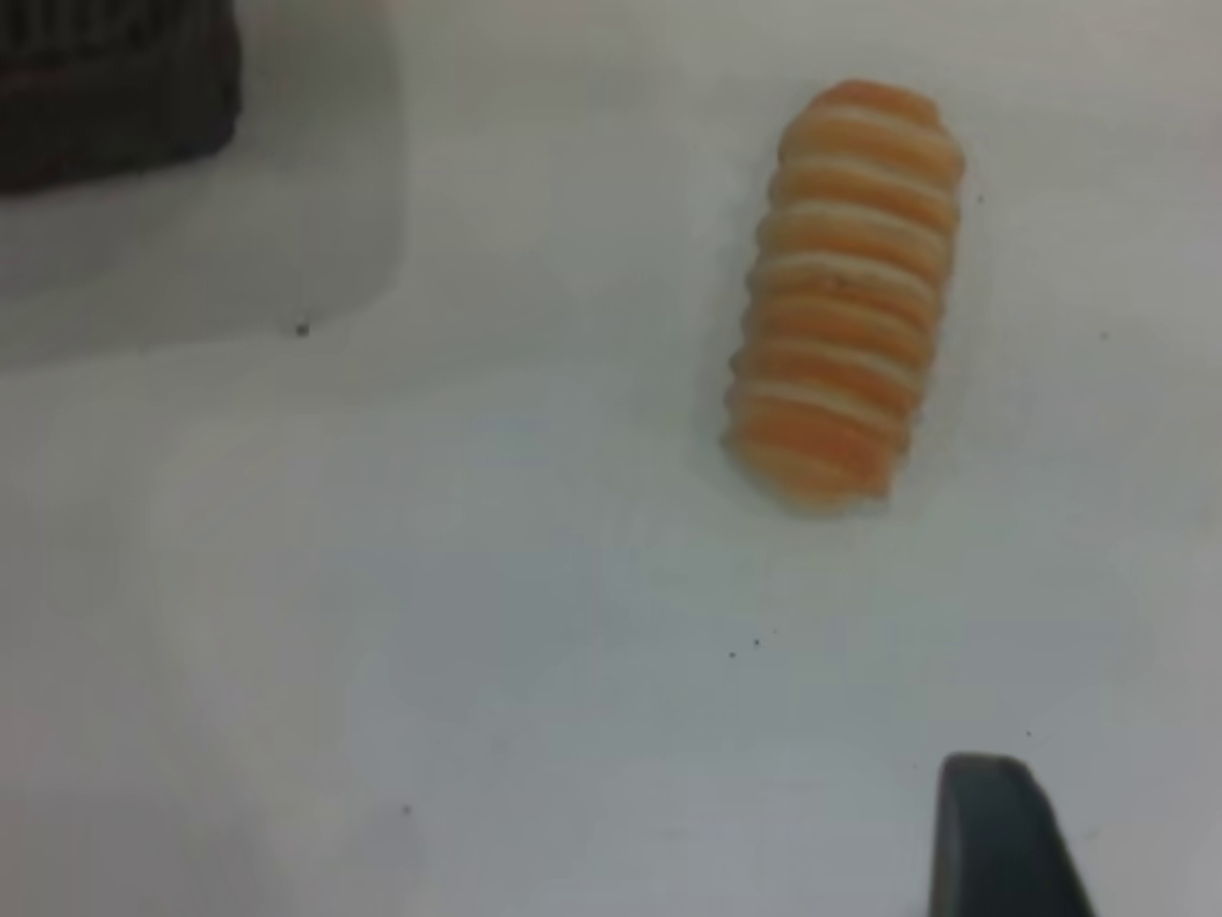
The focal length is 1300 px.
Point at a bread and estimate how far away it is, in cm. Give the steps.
Location: (842, 288)
Opposite edges: (801, 506), (889, 87)
Apparent span = sqrt((889 - 801)**2 + (506 - 87)**2) = 428 px
Real span ~ 14.5 cm
Distance = focal length * real span / apparent span = 1300 * 14.5 / 428 = 44.0 cm
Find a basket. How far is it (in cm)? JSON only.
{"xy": [108, 95], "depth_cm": 45.4}
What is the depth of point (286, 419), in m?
0.455
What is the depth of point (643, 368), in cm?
45.1
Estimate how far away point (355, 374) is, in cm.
45.8
